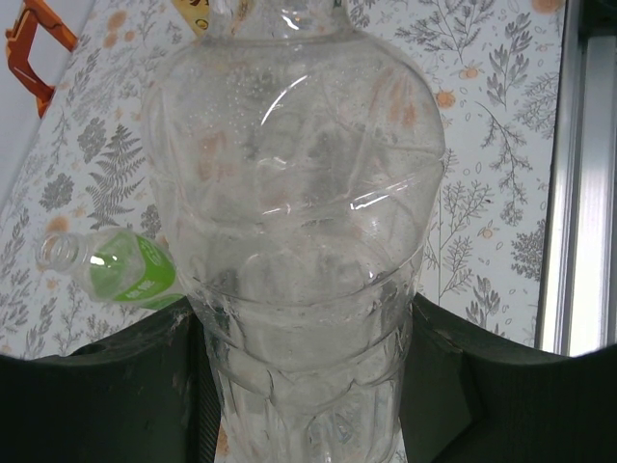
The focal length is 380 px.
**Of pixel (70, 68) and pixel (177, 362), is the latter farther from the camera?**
no

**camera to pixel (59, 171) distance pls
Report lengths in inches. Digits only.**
21.6

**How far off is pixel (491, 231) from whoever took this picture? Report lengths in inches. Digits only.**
13.1

